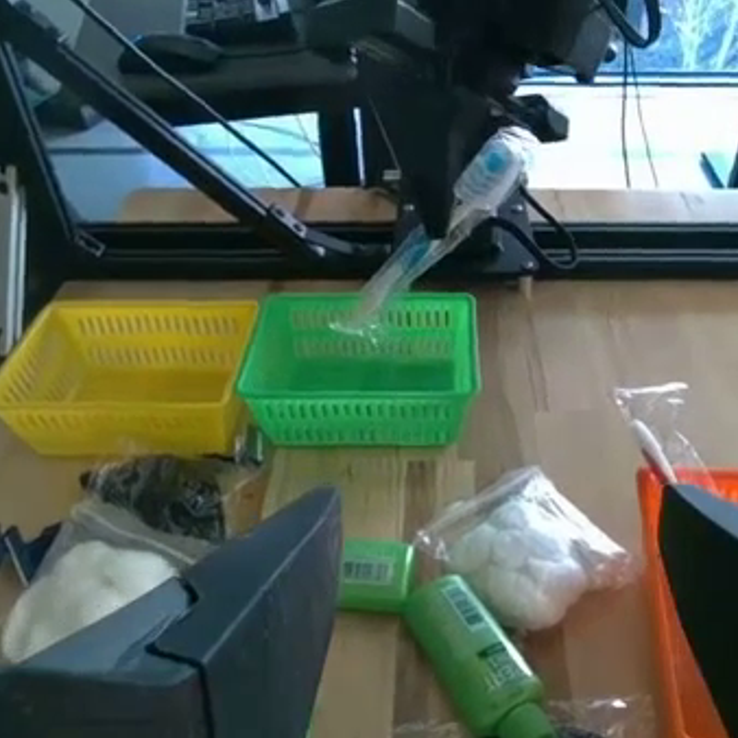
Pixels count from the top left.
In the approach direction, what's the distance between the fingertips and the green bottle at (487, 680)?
Estimated 16.0cm.
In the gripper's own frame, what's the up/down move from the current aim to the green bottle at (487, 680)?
That's 18.4cm down, gripper frame.
